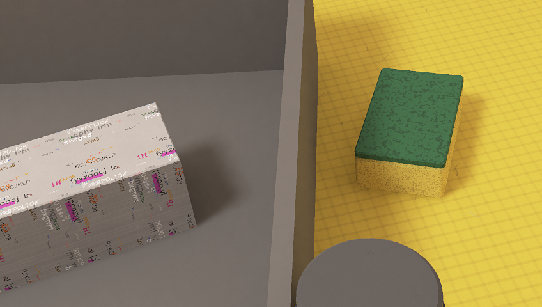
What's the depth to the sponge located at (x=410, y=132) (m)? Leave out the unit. 0.59
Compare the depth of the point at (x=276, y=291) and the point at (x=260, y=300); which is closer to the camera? point at (x=276, y=291)
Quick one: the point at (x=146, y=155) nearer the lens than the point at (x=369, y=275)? No.
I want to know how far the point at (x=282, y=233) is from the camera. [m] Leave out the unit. 0.43
